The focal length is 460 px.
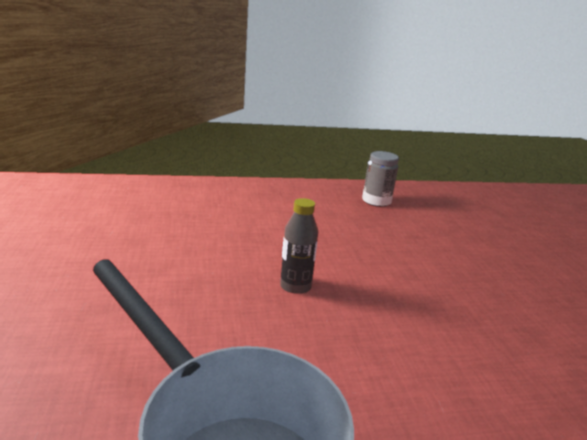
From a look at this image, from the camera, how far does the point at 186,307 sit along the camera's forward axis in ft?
2.133

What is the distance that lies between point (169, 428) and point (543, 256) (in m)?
0.761

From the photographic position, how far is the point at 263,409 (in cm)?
47.9

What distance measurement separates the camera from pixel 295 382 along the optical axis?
0.452 m

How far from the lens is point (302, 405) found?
45.6 centimetres

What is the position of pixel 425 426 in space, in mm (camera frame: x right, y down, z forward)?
(142, 223, 500)

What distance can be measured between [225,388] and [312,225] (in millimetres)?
276

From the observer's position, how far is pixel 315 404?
1.448 feet

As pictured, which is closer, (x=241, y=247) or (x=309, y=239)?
(x=309, y=239)

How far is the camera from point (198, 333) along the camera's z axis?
0.604 meters

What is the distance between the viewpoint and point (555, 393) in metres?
0.562

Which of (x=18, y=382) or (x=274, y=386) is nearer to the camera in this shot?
(x=274, y=386)

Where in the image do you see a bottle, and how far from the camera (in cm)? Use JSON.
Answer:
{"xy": [299, 248], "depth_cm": 67.0}

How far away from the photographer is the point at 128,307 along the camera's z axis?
469 mm

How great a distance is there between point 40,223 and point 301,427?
62.3 centimetres

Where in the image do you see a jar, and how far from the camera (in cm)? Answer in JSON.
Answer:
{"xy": [381, 179], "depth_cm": 100.3}

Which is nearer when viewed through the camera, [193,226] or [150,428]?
[150,428]

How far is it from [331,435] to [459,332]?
307mm

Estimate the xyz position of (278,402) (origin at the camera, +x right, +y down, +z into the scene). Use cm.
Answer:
(-1.5, 18.5, 47.1)
